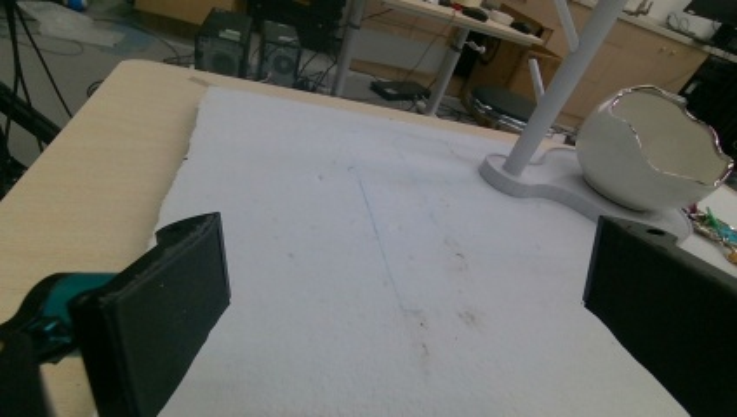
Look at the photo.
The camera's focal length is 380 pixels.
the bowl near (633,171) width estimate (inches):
5
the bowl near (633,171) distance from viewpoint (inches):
14
